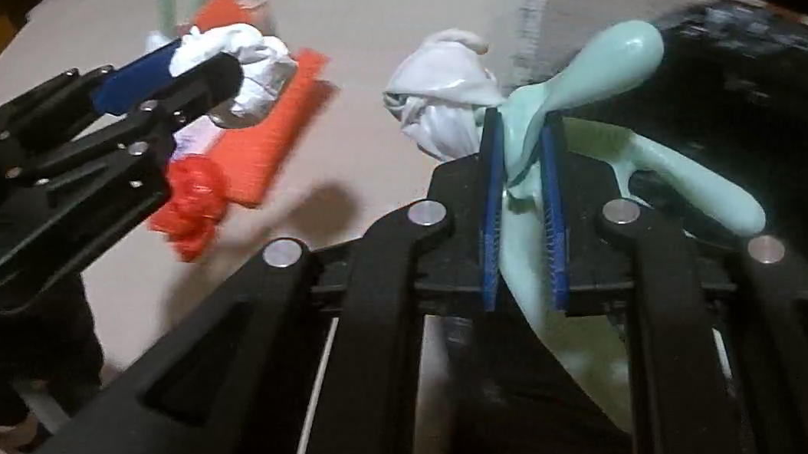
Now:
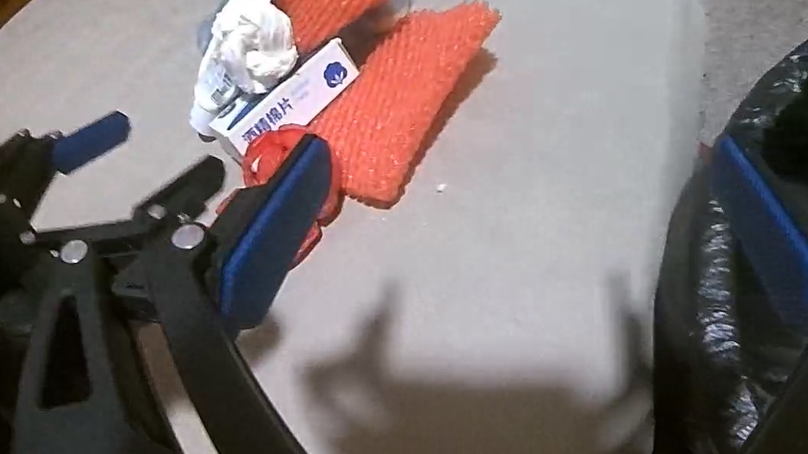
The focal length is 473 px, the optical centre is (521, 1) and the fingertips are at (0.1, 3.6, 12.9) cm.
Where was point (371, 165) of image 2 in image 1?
[245, 179]
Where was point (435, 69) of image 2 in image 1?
[281, 105]
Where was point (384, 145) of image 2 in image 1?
[253, 165]
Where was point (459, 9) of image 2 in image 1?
[297, 56]
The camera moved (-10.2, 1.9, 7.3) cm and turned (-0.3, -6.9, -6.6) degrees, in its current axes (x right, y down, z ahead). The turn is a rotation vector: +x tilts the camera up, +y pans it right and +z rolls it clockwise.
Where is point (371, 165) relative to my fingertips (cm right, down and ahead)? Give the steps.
Match in image 1: (245, 179)
Lens distortion: too large to triangulate
Depth ~ 24.2 cm
Right of the camera ~ -8.3 cm
Down from the camera ~ 9.1 cm
Offset = (right, down, depth) - fingertips = (-8.3, 9.1, 24.2) - (0.1, 3.6, 12.9) = (-8.4, 5.5, 11.3) cm
Is that point where the fingertips would close? no
